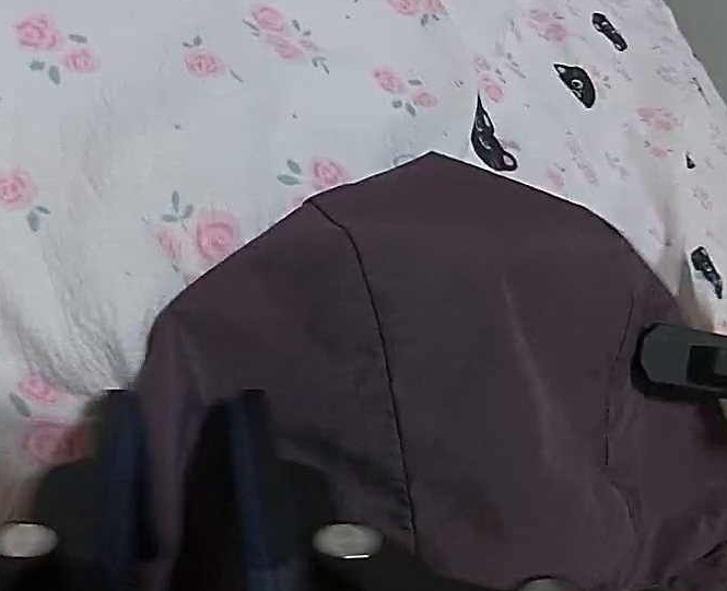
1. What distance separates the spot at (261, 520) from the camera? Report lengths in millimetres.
Estimated at 80 mm.
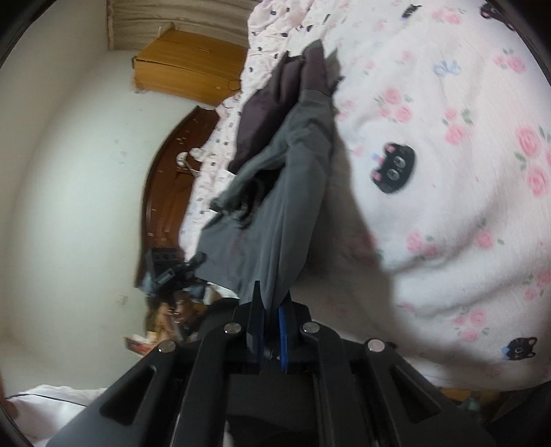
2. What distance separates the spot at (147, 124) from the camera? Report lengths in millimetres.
Estimated at 1586 mm.
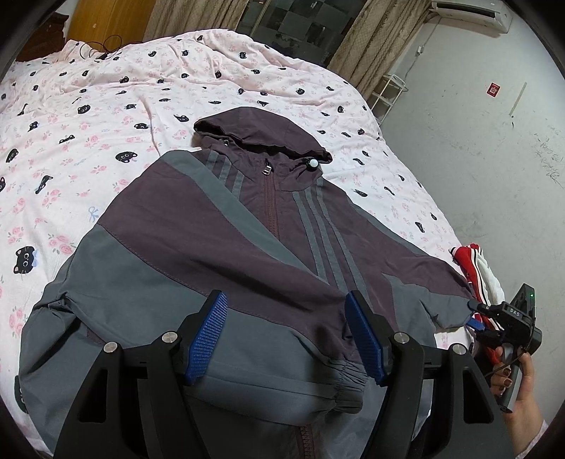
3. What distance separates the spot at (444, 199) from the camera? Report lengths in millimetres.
Estimated at 1157 mm.
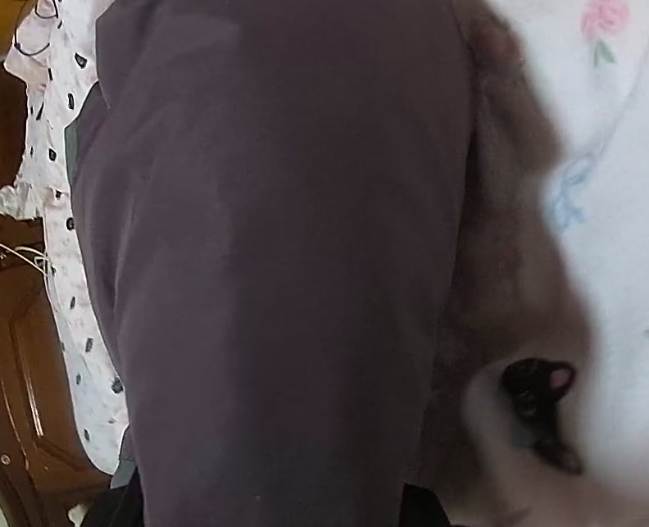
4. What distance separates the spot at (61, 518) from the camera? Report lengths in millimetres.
Estimated at 1183 mm.
